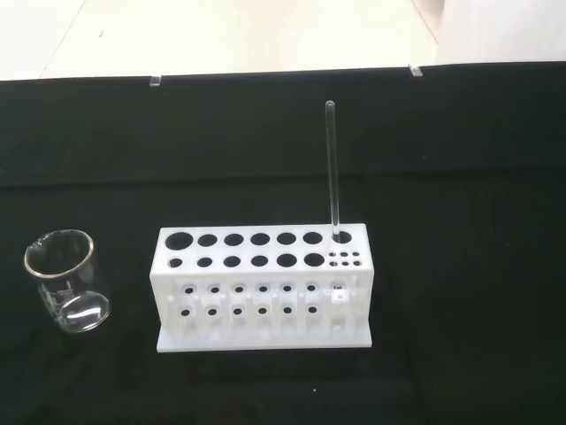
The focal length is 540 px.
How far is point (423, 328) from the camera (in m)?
0.601
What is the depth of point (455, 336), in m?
0.592
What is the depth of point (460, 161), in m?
0.833
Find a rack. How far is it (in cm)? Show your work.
Pixel: (266, 297)
Endpoints: (153, 290), (372, 284)
Span in pixels = √((372 - 153)² + (290 - 284)²) = 219 px
Physical span ≈ 22.8 cm
Depth = focal length · physical span / span in pixels = 540 · 22.8 / 219 = 56.2 cm
